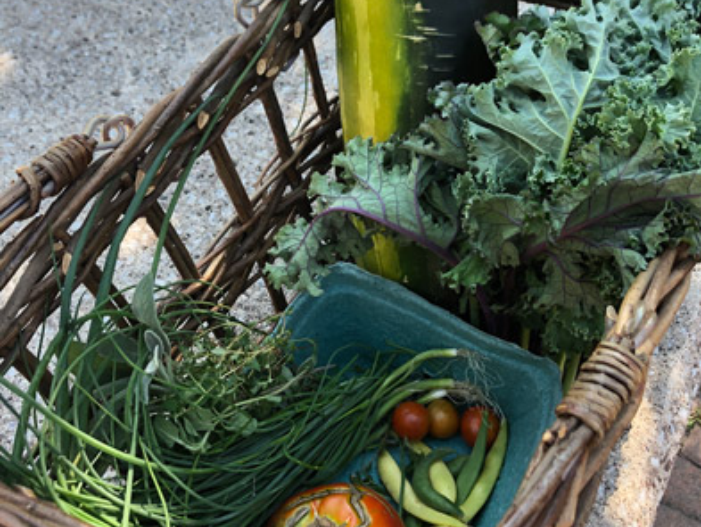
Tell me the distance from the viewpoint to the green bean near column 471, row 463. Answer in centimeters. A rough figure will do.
82 cm
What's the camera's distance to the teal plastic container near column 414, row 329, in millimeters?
854 mm
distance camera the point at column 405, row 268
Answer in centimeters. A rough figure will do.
90 cm
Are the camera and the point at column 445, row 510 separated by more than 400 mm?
yep
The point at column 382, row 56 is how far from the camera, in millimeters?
875 mm
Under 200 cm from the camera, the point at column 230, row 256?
yep
